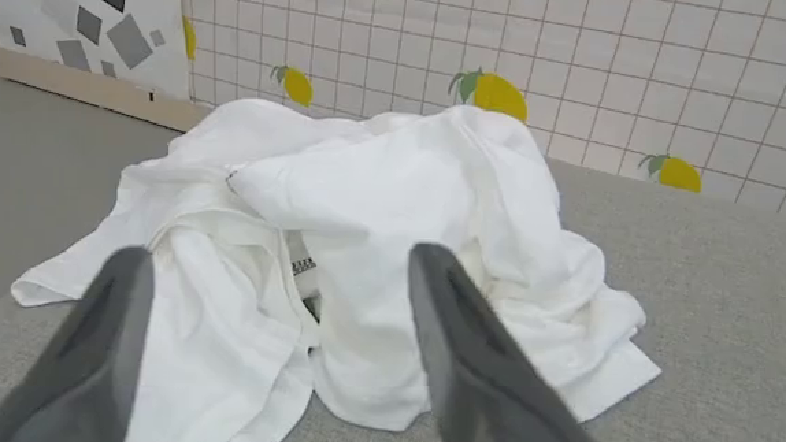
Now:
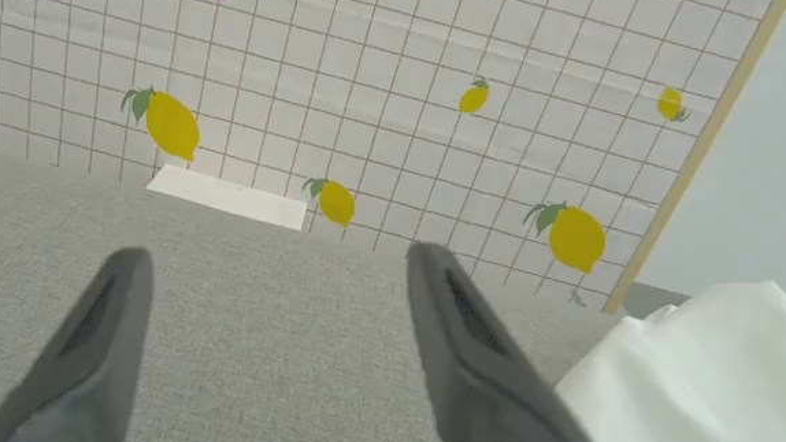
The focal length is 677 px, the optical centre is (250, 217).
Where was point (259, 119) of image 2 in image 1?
[593, 95]
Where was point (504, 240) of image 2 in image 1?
out of view
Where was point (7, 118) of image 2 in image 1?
[343, 104]
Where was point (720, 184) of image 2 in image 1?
out of view
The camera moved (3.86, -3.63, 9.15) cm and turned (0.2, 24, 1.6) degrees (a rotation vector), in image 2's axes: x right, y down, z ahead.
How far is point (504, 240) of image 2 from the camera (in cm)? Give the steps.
Match in image 1: out of view, so can't triangulate
Estimated depth ≈ 95.4 cm
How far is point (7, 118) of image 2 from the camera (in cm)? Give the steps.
Match in image 1: (343, 104)
Lens distortion: small
Without the rotation = (343, 104) rotated by (-0.2, -24, -1.6) degrees = (50, 104)
Disparity in x = 50 − 7 = 43 px
Pixels from centre = 50 − 250 = -200 px
Depth = (focal length × move right − pixels from centre × move ahead) ÷ disparity = (677 × 3.86 − (-200) × 9.15) ÷ 43 = (2613.22 − (-1830)) ÷ 43 = 4443.22 ÷ 43 = 103.3 cm
